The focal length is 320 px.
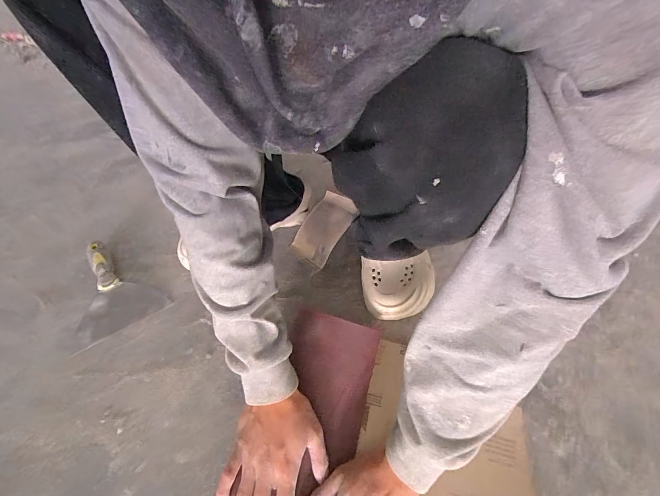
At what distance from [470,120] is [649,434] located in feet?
1.637

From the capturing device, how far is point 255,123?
24.8cm

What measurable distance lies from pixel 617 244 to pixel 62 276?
29.04 inches

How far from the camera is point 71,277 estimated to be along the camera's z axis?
0.557m

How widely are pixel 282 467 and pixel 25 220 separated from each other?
0.691m

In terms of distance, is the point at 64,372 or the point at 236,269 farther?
the point at 64,372

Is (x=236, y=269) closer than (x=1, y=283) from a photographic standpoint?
Yes

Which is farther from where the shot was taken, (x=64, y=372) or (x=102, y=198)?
(x=102, y=198)

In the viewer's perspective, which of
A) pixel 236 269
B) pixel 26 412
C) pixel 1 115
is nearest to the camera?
pixel 236 269

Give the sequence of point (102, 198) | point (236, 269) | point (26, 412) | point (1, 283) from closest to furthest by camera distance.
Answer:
point (236, 269) < point (26, 412) < point (1, 283) < point (102, 198)

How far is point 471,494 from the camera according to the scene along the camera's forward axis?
36.3 cm

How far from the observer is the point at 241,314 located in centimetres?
32.7

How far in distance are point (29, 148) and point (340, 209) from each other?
84.7 centimetres

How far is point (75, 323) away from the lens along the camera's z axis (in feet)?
1.635

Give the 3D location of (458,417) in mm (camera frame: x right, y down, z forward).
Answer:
(116, 154, 293)

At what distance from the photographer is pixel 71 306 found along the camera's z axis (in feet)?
1.690

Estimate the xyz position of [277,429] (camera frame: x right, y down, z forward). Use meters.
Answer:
(-0.056, 0.196, 0.350)

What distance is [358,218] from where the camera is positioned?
51.8cm

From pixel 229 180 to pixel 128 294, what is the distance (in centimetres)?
36.4

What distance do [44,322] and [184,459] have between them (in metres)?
0.318

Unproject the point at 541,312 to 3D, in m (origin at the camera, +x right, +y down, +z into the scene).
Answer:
(0.154, 0.047, 0.235)

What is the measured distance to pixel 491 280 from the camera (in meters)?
0.249

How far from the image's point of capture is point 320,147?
0.793ft
